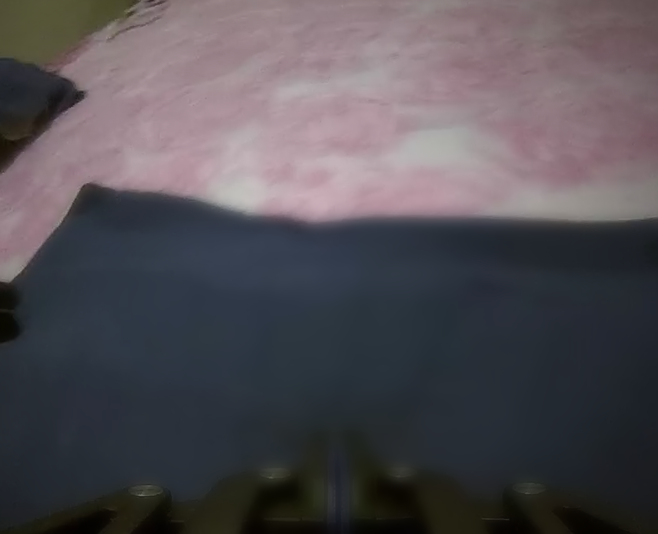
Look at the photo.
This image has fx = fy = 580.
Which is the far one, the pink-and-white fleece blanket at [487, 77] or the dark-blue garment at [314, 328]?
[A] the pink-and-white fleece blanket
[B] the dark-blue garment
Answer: A
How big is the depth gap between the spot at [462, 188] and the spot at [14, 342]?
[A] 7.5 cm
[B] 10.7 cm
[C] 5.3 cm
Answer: C
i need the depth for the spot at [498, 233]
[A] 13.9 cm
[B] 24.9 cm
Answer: B
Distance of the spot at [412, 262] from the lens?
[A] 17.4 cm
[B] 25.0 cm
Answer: B
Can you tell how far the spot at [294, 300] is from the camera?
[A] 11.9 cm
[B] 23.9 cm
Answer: B
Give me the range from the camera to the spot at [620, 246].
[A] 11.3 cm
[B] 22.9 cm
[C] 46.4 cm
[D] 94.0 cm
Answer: B
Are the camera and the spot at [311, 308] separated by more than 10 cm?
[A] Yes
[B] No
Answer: A
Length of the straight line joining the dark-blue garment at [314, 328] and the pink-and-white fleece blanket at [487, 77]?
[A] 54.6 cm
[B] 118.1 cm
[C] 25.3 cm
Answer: C
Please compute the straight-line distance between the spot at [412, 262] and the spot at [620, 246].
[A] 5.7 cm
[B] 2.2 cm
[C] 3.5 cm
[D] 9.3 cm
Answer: D
